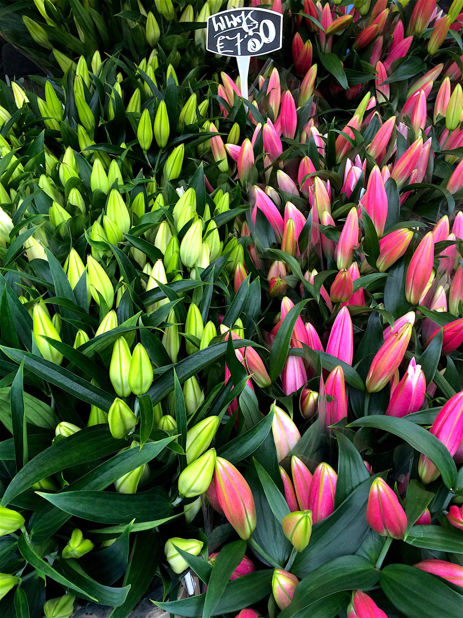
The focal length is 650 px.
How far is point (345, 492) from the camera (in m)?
0.703
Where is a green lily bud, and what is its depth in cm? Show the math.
Pixel: (45, 331)
Edge pixels: (35, 304), (56, 364)
Span in pixels = sqrt((56 - 35)**2 + (364 - 304)**2) = 64 px
Physical span ~ 7.9 cm
Distance from the camera = focal length * physical span / span in pixels = 650 * 7.9 / 64 = 80.2 cm
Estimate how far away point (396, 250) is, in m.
0.957
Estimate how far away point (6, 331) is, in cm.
85.0
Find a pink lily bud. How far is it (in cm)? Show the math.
Pixel: (234, 498)
Edge pixels: (220, 457), (249, 537)
Span in pixels = sqrt((249 - 220)**2 + (537 - 457)**2) = 85 px
Physical span ~ 9.1 cm
Distance from the camera = focal length * physical span / span in pixels = 650 * 9.1 / 85 = 69.6 cm
